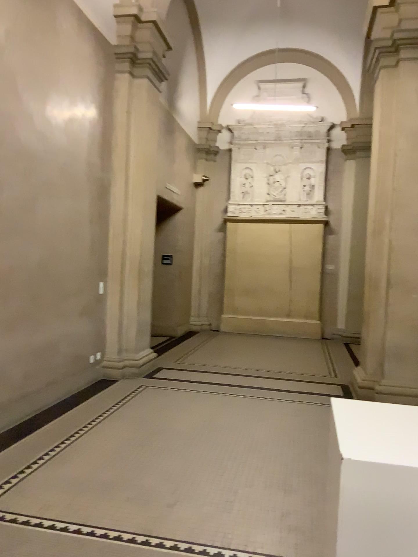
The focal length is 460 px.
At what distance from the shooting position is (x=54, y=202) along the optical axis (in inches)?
184

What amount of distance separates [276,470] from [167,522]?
3.35 ft

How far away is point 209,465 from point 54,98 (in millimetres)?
3777

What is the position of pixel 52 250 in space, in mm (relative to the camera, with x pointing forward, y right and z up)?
(4664, -1590, 269)

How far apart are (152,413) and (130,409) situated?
0.25 m

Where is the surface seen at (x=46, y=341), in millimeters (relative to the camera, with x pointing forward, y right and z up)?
(4590, -1630, -643)

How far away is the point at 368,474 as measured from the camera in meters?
1.25

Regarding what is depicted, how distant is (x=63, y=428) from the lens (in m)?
4.05

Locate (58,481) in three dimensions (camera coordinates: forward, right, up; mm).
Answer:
(3107, -1015, -1371)

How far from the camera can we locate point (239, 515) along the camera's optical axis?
275cm

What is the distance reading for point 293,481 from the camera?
3.21 m

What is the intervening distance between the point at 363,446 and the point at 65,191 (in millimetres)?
4316

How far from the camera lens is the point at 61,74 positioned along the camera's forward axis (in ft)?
15.8

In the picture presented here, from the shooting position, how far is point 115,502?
112 inches

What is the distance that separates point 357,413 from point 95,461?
2.41m

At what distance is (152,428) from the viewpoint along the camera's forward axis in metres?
4.12

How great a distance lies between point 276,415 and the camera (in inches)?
181
